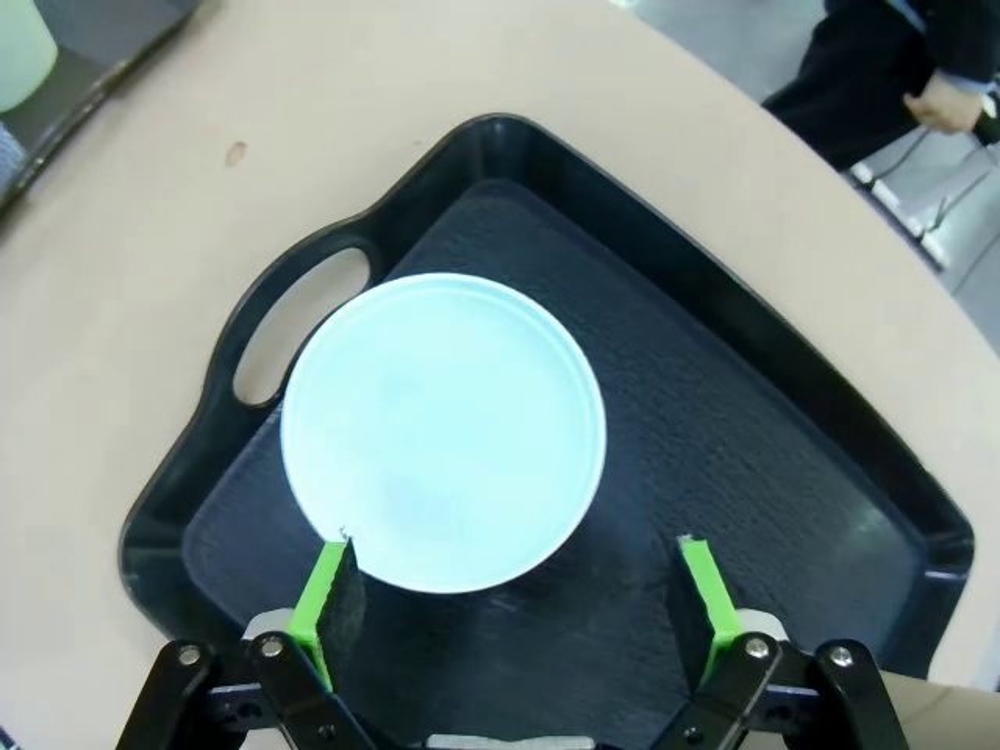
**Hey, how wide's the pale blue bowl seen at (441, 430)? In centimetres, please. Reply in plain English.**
A grasp on the pale blue bowl seen at (441, 430) requires a jaw opening of about 11 centimetres.

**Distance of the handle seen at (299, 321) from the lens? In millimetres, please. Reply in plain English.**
Measured from the camera, the handle seen at (299, 321) is 248 millimetres away.

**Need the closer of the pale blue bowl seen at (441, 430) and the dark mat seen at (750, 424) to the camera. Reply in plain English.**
Comparing how far the pale blue bowl seen at (441, 430) and the dark mat seen at (750, 424) are from the camera, the nearer is the pale blue bowl.

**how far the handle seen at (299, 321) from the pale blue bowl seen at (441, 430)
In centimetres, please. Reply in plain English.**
From the handle seen at (299, 321) to the pale blue bowl seen at (441, 430) it is 10 centimetres.

